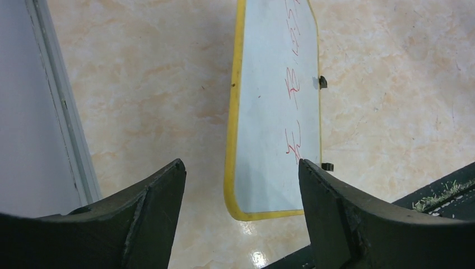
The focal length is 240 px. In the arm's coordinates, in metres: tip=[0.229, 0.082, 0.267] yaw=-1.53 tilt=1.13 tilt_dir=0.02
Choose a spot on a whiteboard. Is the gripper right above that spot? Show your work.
Whiteboard: at (274, 103)
Spot straight below the gripper: (240, 169)
Gap right in the picture ≈ 0.035 m
Gap up in the picture ≈ 0.070 m
Picture right, in the arm's axes = (cos(yaw), sin(yaw)) = (cos(-1.53), sin(-1.53)) = (0.041, -0.999)
Picture up, in the arm's axes = (-sin(yaw), cos(yaw)) = (0.999, 0.041)
Move = gap right × picture right + gap up × picture up = 0.035 × (0.041, -0.999) + 0.070 × (0.999, 0.041) = (0.071, -0.032) m
Goal = tip + move = (0.229, 0.082) + (0.071, -0.032) = (0.300, 0.050) m
Distance to move = √(0.071² + (-0.032)²) = 0.078 m
Lined up (within 0.02 m)? 0.078 ≥ 0.02, so no
